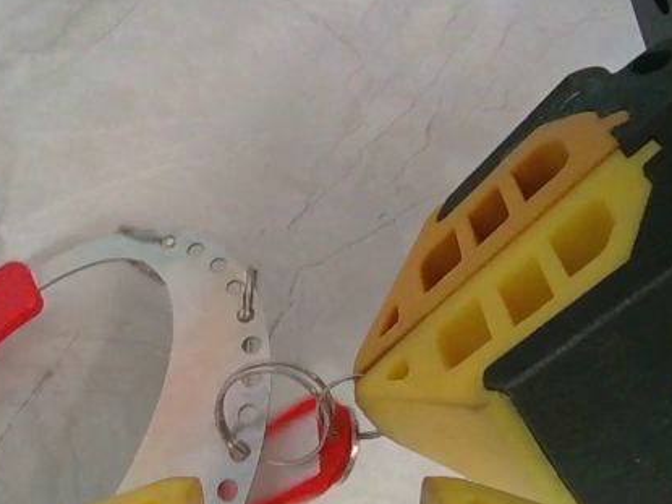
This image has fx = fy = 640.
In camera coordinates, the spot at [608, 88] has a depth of 0.106m.
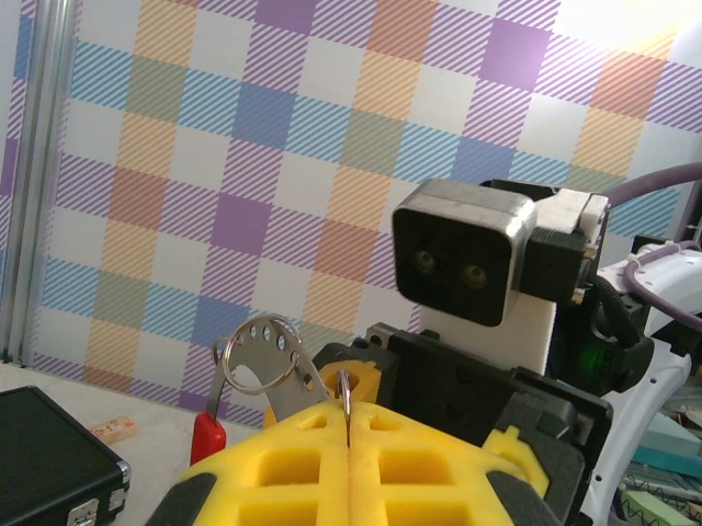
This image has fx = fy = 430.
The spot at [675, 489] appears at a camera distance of 0.780m.
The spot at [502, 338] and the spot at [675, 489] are 0.913m apart.
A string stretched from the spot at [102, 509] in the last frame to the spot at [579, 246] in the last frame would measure 0.485m.
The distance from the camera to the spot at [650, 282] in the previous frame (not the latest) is 0.077m.
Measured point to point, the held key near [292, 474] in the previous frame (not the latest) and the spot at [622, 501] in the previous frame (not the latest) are 0.093m apart.
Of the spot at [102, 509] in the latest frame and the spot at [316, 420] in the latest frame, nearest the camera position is the spot at [316, 420] in the latest frame.
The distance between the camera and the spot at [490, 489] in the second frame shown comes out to 0.059m.
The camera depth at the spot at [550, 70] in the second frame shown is 0.650m.
